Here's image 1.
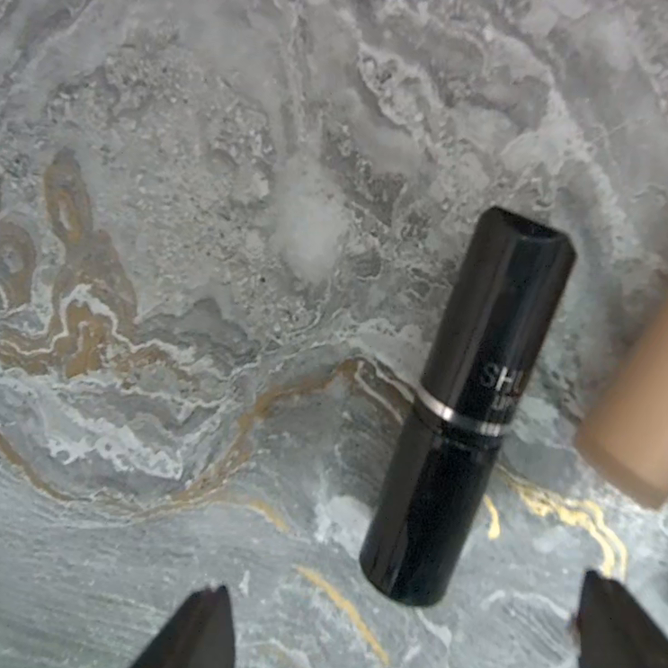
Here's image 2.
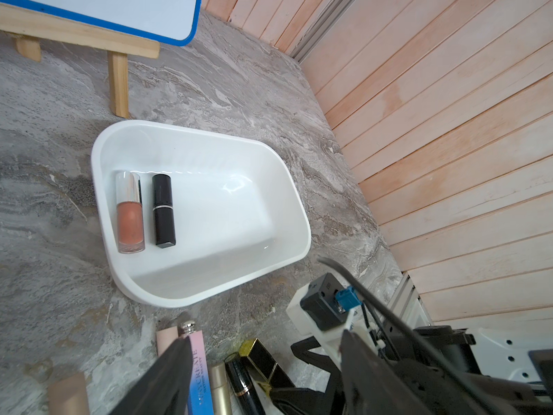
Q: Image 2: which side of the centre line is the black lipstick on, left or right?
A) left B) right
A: A
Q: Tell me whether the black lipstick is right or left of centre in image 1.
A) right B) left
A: A
